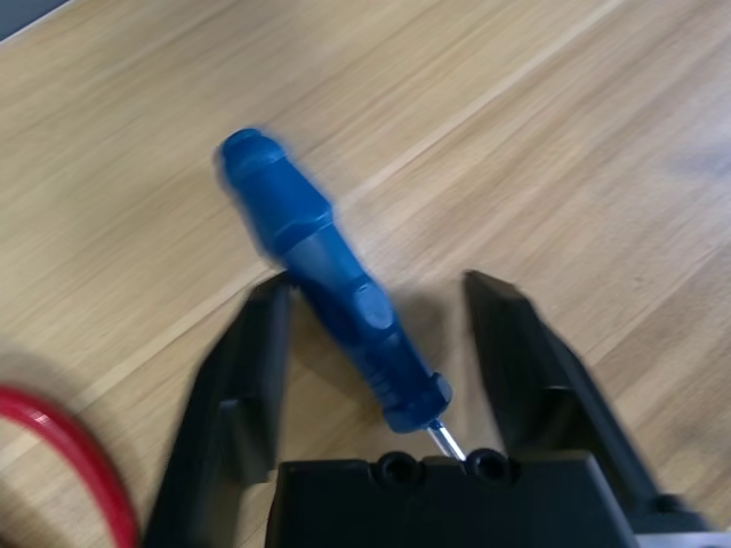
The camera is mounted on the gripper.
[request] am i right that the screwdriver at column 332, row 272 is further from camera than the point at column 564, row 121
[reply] No.
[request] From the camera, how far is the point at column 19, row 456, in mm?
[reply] 141 millimetres.
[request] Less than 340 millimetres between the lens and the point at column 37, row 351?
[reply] Yes.
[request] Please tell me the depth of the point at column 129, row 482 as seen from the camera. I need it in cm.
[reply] 14 centimetres.
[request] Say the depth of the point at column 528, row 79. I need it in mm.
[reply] 155 millimetres.
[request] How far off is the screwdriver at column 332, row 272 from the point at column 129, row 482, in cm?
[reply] 9 centimetres.
